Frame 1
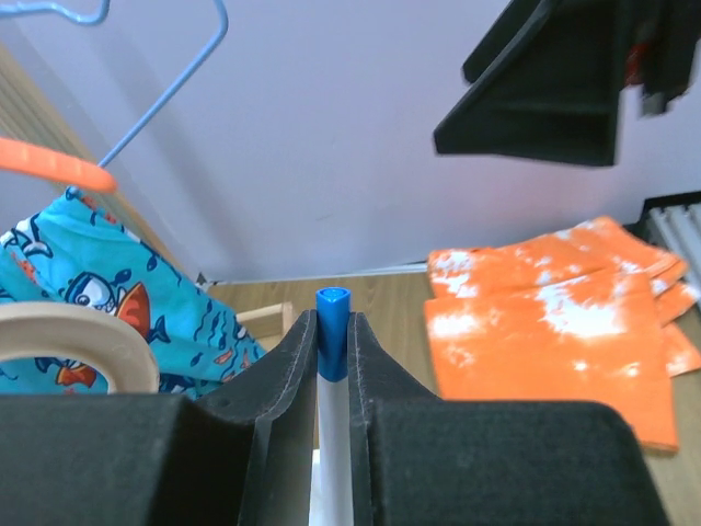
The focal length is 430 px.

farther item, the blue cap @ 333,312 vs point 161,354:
Point 161,354
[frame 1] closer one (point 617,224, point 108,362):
Point 108,362
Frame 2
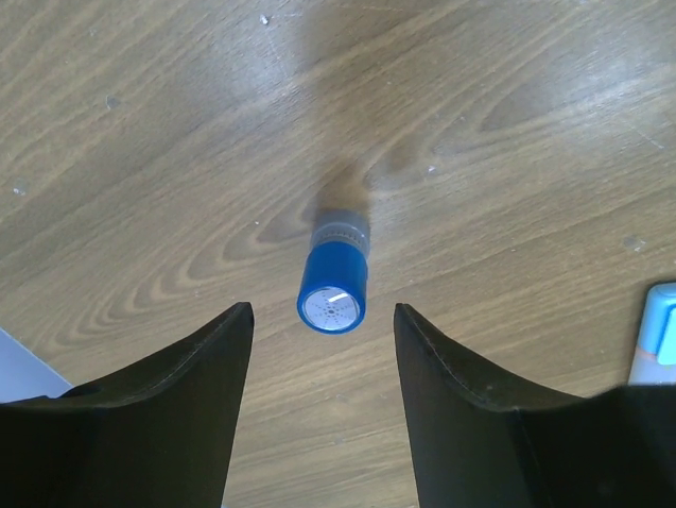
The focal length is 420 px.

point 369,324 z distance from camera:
24.4 cm
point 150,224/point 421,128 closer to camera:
Point 421,128
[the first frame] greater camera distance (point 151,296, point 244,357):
Point 244,357
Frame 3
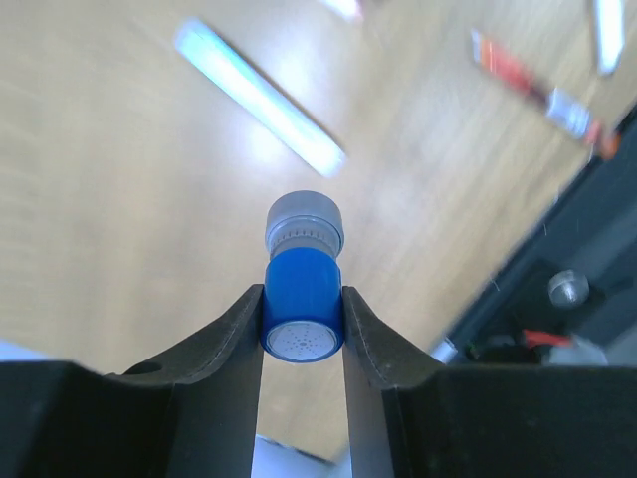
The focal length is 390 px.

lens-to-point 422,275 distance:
32.9 cm
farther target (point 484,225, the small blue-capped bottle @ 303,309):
Point 484,225
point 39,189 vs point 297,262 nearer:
Point 297,262
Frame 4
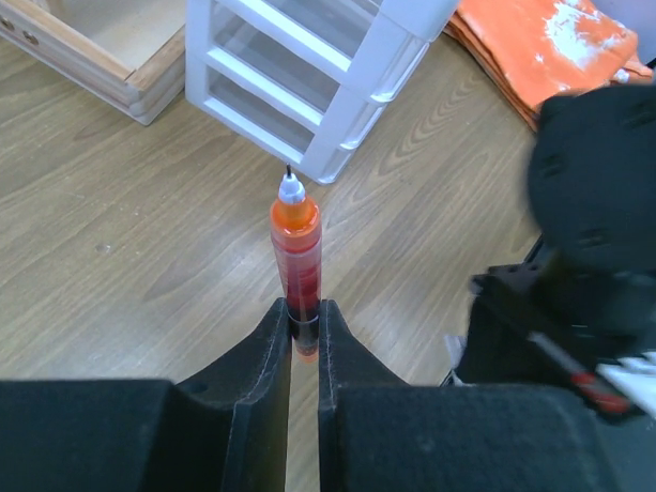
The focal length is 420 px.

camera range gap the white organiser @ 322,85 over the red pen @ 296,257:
24.2 cm
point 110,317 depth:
33.0 cm
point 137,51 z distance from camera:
40.7 cm
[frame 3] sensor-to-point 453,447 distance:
3.0 cm
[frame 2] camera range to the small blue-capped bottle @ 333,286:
15.9 cm
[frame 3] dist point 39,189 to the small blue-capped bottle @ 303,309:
31.7 cm
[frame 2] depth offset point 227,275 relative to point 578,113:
5.9 cm
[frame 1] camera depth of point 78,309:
12.1 cm
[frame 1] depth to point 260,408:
7.1 cm
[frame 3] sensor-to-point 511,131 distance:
26.6 cm
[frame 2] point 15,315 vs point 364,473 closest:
Point 15,315
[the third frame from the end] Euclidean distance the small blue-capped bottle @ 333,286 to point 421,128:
8.1 cm
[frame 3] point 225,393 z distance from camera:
7.3 cm
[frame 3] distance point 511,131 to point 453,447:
28.1 cm
